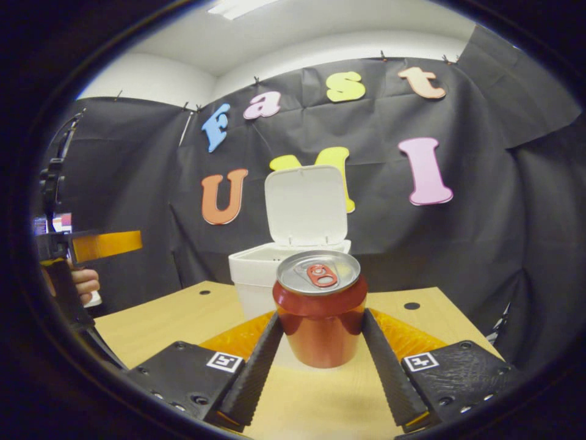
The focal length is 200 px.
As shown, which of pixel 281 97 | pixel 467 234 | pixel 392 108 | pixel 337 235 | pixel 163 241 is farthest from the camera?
pixel 163 241

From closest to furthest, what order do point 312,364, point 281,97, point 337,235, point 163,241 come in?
point 312,364
point 337,235
point 281,97
point 163,241

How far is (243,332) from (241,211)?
84.3 cm

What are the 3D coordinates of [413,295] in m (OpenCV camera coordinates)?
(0.432, 0.316, 0.568)

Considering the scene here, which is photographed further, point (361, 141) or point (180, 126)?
point (180, 126)

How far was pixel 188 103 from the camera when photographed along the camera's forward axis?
1126mm

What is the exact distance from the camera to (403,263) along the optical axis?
620mm

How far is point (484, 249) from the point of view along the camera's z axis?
459 mm

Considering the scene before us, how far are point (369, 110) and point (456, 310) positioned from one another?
93.1cm

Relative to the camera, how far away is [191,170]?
106.0cm

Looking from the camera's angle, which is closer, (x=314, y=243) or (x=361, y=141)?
(x=314, y=243)

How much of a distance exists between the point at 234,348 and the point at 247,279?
0.22 metres

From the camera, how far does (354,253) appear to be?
68.5 cm

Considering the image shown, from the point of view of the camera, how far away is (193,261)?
1050 millimetres

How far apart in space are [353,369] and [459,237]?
617 millimetres

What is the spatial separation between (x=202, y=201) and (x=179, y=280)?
59.3 centimetres

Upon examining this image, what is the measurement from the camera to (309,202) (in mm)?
447

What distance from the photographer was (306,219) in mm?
457

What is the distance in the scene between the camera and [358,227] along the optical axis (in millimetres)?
685

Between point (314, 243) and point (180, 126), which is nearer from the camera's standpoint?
point (314, 243)

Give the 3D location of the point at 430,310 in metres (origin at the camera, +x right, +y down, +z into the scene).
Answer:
(0.415, 0.324, 0.436)

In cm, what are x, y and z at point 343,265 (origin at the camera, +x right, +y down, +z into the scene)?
(3.2, 3.3, 11.9)

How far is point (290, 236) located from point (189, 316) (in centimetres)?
53.3
